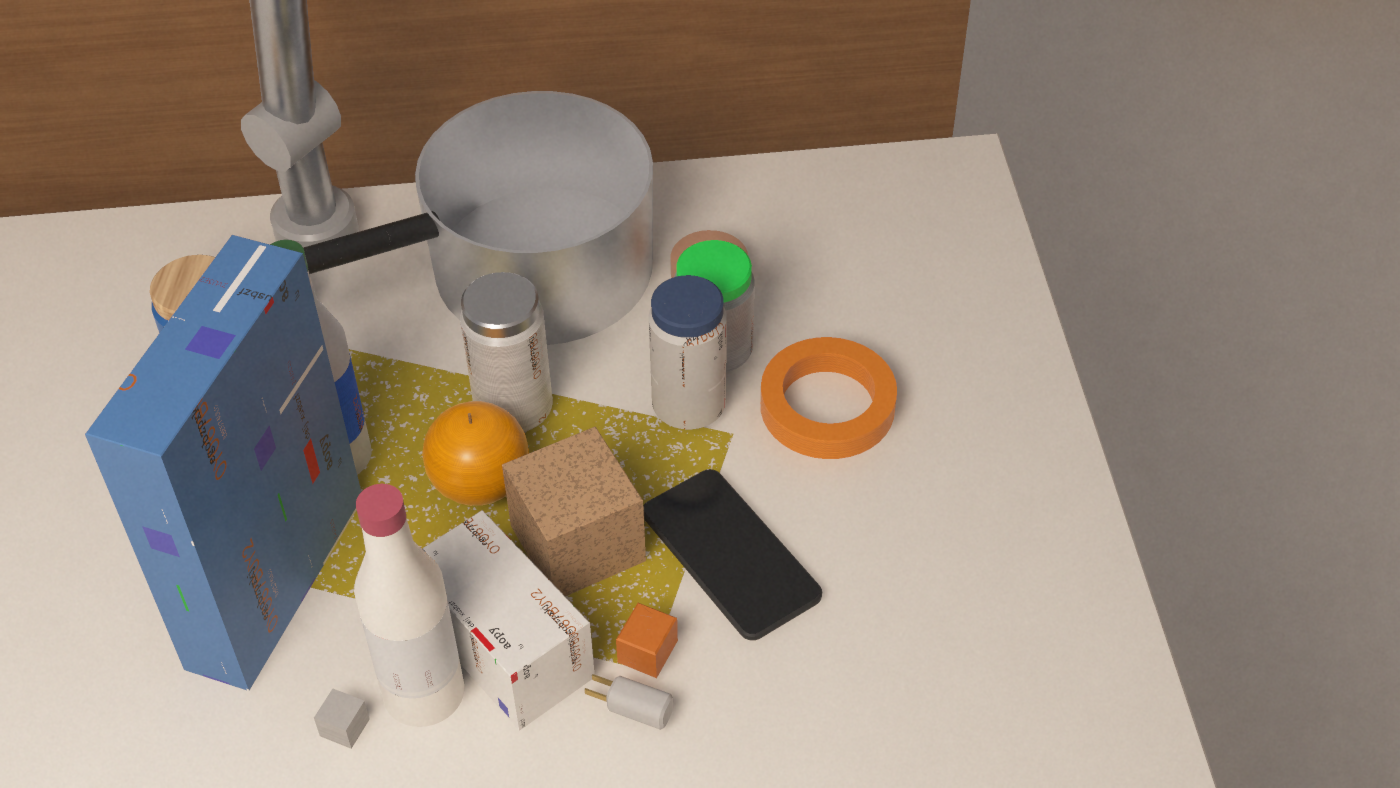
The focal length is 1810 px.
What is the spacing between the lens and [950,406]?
4.933ft

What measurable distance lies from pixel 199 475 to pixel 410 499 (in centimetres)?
29.0

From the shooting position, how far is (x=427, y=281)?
1.600 m

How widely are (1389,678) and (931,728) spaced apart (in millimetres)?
1312

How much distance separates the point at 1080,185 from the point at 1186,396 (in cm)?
46.7

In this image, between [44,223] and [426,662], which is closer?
[426,662]

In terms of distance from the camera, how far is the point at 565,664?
1.293m

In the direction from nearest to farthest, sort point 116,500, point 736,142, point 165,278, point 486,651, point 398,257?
point 116,500, point 486,651, point 165,278, point 398,257, point 736,142

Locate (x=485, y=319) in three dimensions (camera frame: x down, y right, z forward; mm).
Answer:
(-57, -165, 1389)

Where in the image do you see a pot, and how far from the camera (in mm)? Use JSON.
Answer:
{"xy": [530, 201], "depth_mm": 1659}

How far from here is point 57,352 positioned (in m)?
1.548

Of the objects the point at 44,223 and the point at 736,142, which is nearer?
the point at 44,223

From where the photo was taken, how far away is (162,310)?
57.16 inches

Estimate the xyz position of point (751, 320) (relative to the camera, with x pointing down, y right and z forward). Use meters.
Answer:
(-0.061, 0.043, 1.501)

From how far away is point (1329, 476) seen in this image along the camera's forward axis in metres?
2.600

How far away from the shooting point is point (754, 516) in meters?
1.421

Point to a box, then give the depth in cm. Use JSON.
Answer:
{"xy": [575, 511], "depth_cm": 133.6}

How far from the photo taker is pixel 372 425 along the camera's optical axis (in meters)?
1.494

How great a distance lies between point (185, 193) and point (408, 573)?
0.853 metres
